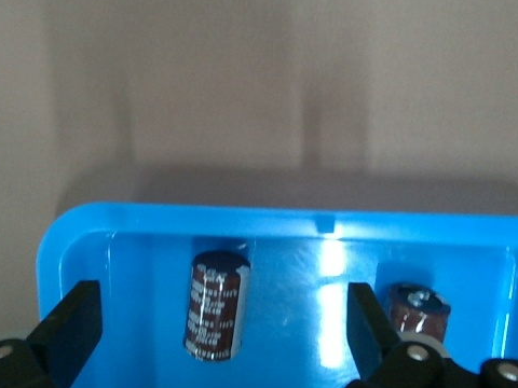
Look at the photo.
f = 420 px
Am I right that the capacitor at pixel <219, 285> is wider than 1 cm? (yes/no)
Yes

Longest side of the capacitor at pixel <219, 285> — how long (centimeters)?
5.1

